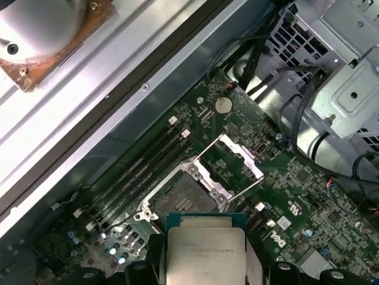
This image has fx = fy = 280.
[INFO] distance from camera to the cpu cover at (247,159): 28.0 cm.
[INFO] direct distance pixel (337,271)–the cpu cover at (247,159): 17.6 cm.
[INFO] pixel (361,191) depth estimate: 32.1 cm.
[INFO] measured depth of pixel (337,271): 10.7 cm.
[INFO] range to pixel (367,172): 33.9 cm.
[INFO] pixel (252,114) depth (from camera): 32.9 cm.
